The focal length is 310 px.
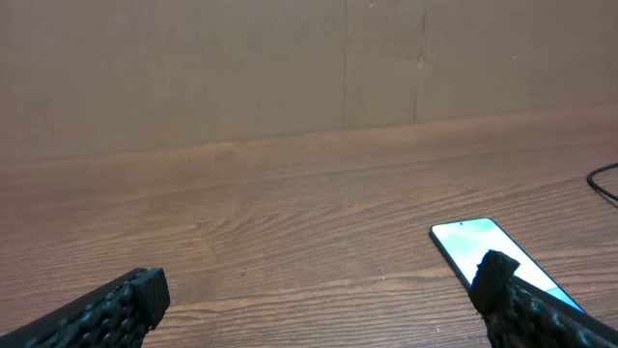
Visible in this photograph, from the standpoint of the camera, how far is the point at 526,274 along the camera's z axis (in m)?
0.289

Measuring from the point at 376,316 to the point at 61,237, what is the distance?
15.49 inches

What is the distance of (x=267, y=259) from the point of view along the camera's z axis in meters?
0.338

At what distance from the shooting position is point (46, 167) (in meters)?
0.572

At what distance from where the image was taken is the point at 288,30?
0.545 meters

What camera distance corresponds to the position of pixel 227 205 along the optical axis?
0.430 m

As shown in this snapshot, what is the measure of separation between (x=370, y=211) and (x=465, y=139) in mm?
284

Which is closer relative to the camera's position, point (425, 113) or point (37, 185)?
point (37, 185)

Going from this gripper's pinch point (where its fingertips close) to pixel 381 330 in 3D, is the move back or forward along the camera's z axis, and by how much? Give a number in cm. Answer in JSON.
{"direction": "forward", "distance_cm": 16.5}

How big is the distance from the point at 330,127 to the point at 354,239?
1.063ft

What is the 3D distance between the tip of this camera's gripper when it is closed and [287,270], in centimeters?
23.7

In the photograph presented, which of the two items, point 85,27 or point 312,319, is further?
point 85,27

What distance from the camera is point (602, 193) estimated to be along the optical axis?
40.1 cm

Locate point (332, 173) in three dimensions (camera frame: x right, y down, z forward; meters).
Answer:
(0.035, -0.002, 0.489)

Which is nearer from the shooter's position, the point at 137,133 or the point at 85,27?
the point at 85,27

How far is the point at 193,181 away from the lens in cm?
49.5

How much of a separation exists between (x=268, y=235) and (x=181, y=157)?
0.293 m

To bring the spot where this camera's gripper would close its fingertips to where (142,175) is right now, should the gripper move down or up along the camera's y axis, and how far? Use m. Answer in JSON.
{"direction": "up", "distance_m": 0.033}

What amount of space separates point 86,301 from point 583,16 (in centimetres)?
83.8

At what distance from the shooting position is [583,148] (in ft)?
1.669

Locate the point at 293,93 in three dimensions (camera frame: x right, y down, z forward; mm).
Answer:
(-32, -154, 595)

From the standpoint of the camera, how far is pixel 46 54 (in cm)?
52.0

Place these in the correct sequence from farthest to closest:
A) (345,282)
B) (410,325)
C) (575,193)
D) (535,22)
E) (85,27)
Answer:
(535,22) → (85,27) → (575,193) → (345,282) → (410,325)

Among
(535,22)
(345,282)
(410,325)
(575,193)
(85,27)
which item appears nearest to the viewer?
(410,325)

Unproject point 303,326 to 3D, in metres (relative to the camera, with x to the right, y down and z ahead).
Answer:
(-0.005, 0.130, 0.268)

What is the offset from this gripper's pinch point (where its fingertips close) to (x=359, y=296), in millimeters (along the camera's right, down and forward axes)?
(47, 79, 195)

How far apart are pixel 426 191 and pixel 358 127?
250 millimetres
